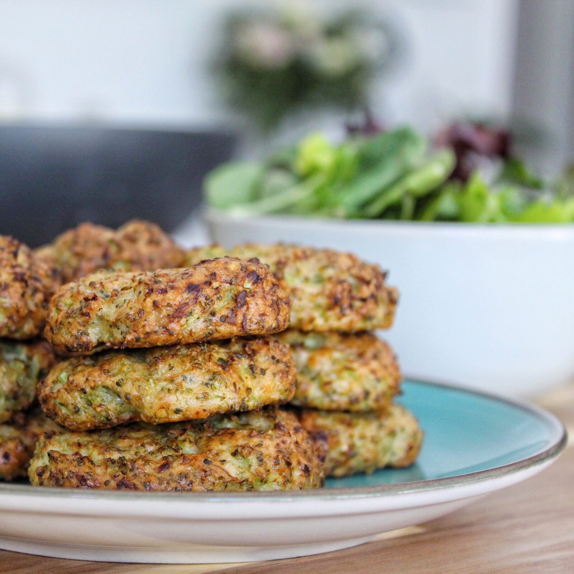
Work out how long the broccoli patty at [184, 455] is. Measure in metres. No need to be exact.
The physical length of the broccoli patty at [184, 455] comes to roughly 0.07m.
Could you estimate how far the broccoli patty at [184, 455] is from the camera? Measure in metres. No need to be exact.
In camera coordinates, the broccoli patty at [184, 455] has a depth of 0.29m.
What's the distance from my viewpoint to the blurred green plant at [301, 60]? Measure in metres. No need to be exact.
The blurred green plant at [301, 60] appears at a camera distance of 1.40m.
